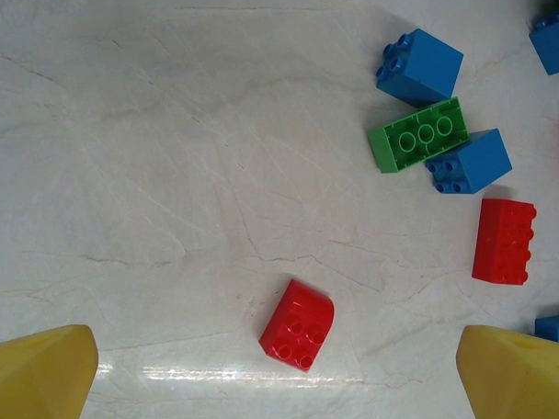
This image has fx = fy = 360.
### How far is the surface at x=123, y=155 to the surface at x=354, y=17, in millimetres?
177

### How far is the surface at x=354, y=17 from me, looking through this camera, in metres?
0.245

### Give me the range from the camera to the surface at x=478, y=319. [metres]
0.290

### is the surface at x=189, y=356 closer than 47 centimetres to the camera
yes

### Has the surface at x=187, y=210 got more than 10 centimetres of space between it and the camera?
yes

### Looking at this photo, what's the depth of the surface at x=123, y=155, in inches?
8.1

